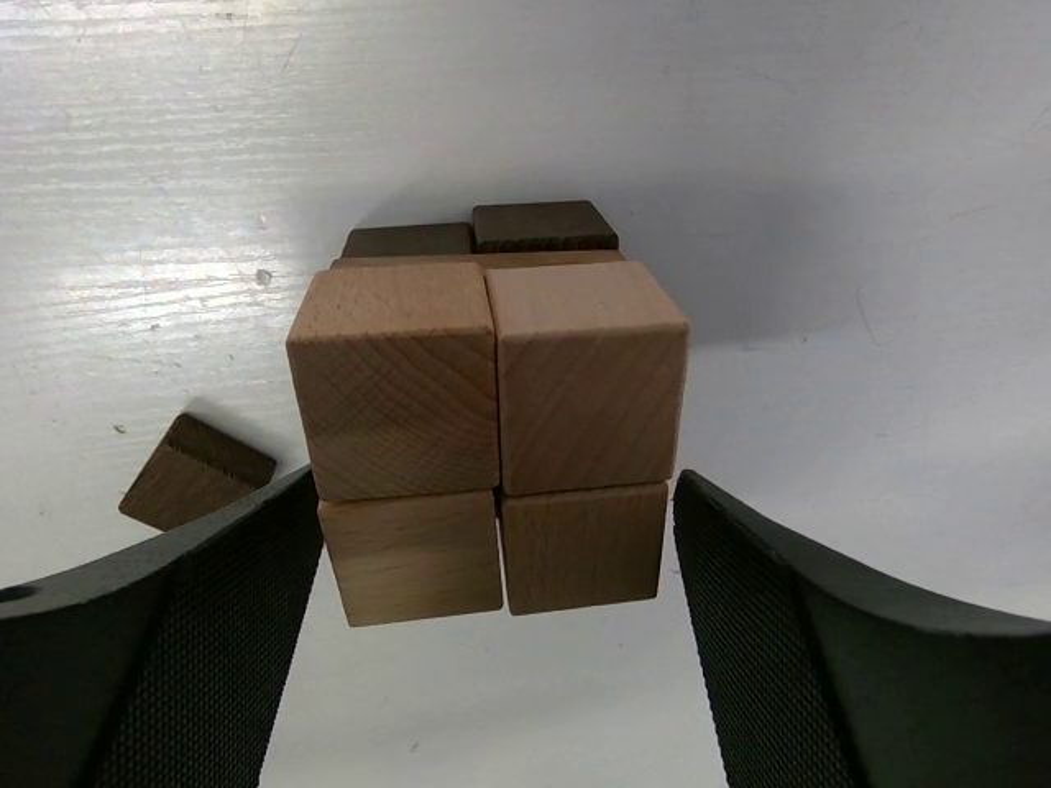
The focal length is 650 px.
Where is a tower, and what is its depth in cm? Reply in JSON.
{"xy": [490, 411], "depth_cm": 9.8}
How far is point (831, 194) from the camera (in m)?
0.161
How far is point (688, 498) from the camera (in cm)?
13.4
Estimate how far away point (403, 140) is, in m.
0.145
